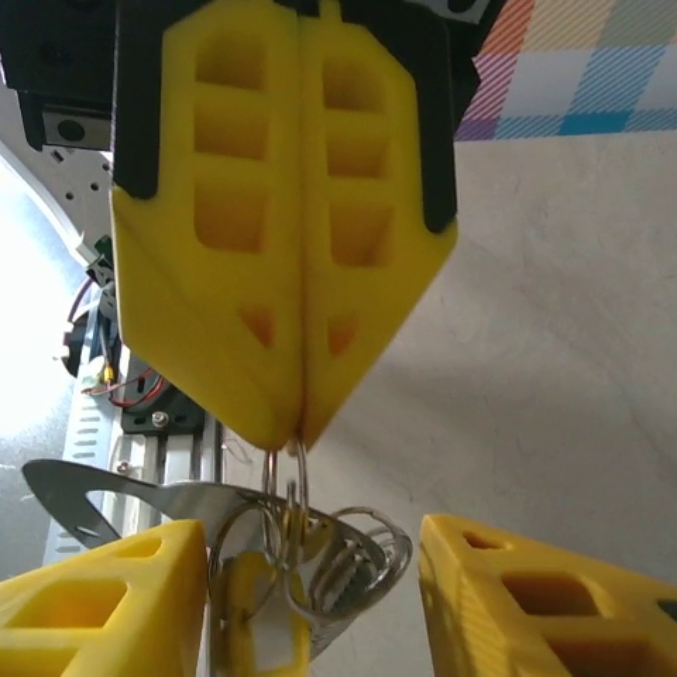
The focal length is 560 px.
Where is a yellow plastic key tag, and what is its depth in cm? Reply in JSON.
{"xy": [270, 638], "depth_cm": 9.0}
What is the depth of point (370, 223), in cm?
8.4
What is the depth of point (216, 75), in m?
0.084
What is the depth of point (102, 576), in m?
0.072
